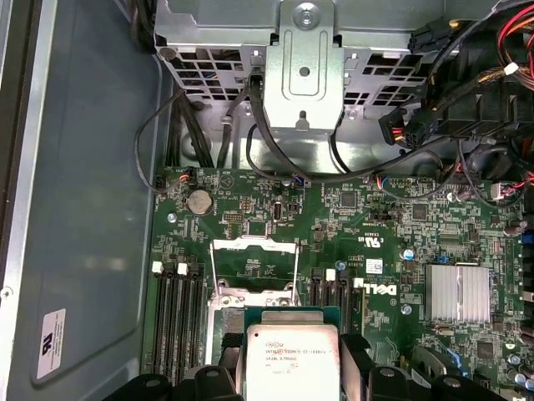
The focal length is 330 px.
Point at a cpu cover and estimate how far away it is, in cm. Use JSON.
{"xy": [254, 244], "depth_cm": 27.3}
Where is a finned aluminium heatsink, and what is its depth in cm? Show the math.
Pixel: (456, 292)
Edge pixels: (425, 294), (491, 294)
Apparent size = 491 - 425 = 66 px
True size ≈ 4.8 cm
Distance from the camera = focal length · true size / apparent size = 330 · 4.8 / 66 = 24.0 cm
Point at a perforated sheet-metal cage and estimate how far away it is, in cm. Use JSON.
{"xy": [249, 57], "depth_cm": 22.0}
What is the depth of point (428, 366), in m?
0.213
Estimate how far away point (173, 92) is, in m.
0.296
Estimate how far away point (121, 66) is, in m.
0.216
